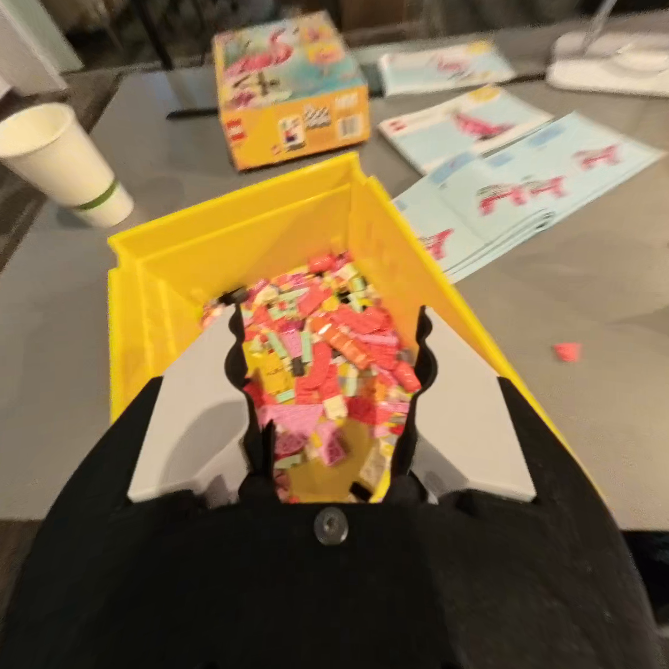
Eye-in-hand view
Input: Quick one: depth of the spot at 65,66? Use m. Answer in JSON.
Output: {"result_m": 2.361}
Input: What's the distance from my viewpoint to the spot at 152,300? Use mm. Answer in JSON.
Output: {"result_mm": 236}
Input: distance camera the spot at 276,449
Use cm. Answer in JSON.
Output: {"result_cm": 22.8}
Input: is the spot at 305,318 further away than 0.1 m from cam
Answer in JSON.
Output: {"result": true}
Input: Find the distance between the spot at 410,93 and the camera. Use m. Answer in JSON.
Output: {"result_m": 0.446}
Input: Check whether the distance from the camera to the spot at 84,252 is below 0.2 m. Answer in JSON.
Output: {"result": false}
